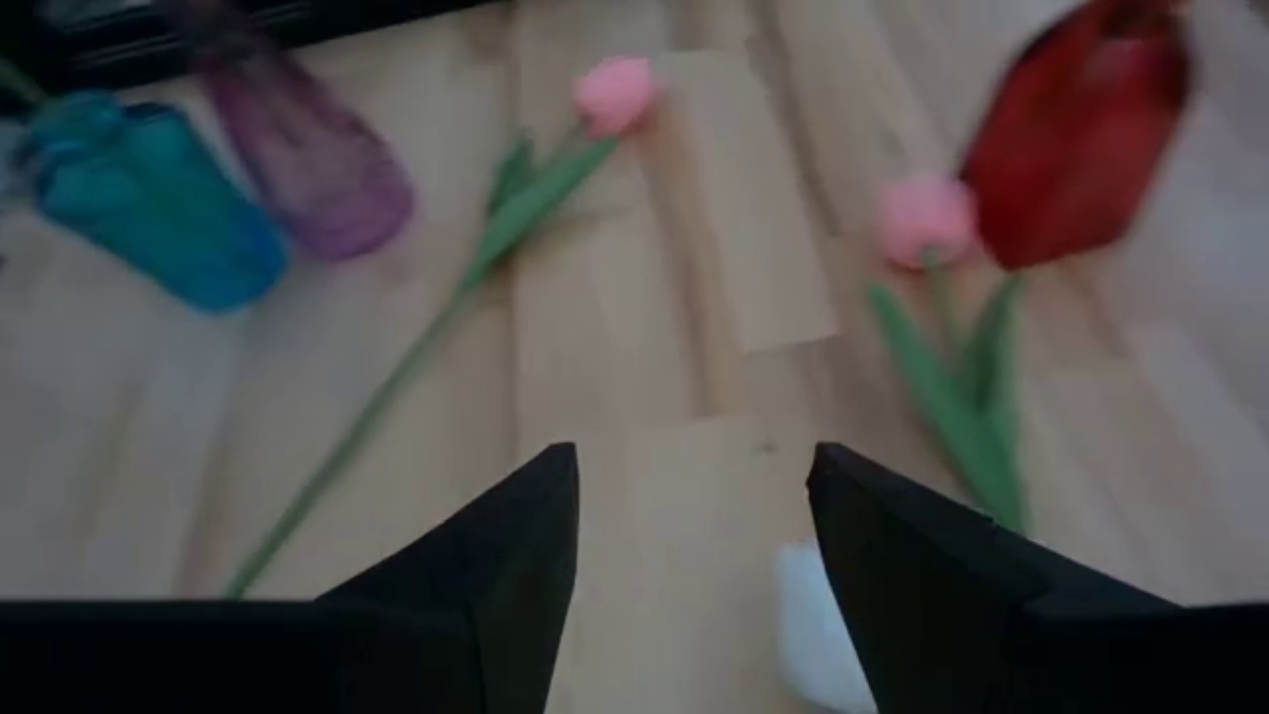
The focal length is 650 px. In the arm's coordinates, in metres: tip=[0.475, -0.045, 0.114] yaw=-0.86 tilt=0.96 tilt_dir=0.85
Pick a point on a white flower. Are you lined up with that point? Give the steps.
White flower: at (813, 633)
Spot straight below the gripper: (745, 618)
Gap right in the image ≈ 0.021 m
Gap up in the image ≈ -0.005 m
Image right, in the arm's axes = (cos(yaw), sin(yaw)) = (cos(-0.86), sin(-0.86)) = (0.652, -0.758)
Image up, in the arm's axes = (-sin(yaw), cos(yaw)) = (0.758, 0.652)
Move = gap right * image right + gap up * image up = 0.021 * (0.652, -0.758) + (-0.005) * (0.758, 0.652) = (0.010, -0.019) m
Target = tip + move = (0.475, -0.045) + (0.010, -0.019) = (0.485, -0.064) m
Length of the move = sqrt(0.010^2 + (-0.019)^2) = 0.021 m
Lined up (within 0.02 m)? 0.021 >= 0.02, so no
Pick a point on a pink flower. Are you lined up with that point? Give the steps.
Pink flower: at (924, 215)
Spot straight below the gripper: (745, 618)
Gap right in the image ≈ 0.083 m
Gap up in the image ≈ 0.139 m
Image right, in the arm's axes = (cos(yaw), sin(yaw)) = (cos(-0.86), sin(-0.86)) = (0.652, -0.758)
Image up, in the arm's axes = (-sin(yaw), cos(yaw)) = (0.758, 0.652)
Move = gap right * image right + gap up * image up = 0.083 * (0.652, -0.758) + 0.139 * (0.758, 0.652) = (0.159, 0.028) m
Target = tip + move = (0.475, -0.045) + (0.159, 0.028) = (0.634, -0.017) m
Length of the move = sqrt(0.159^2 + 0.028^2) = 0.161 m
Lined up (within 0.02 m)? 0.161 >= 0.02, so no
